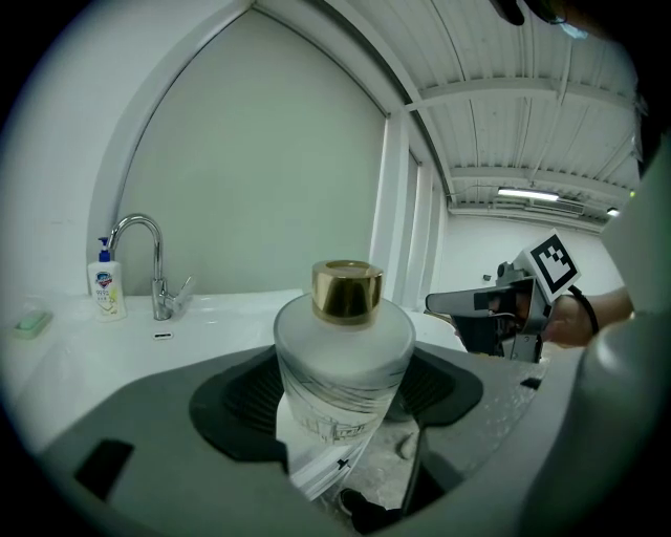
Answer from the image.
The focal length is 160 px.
What's the camera depth reading for the spot at pixel (261,153) (inches)? Roughly is fine. Approx. 24 inches.
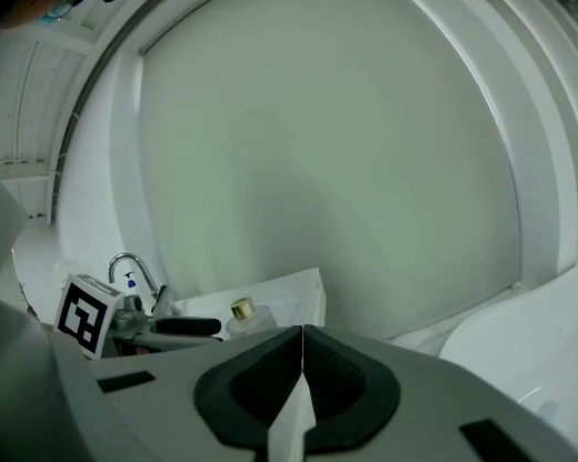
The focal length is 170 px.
What's the camera depth reading for the bottle at (243,314) (inches)? Roughly is fine. Approx. 8 inches.
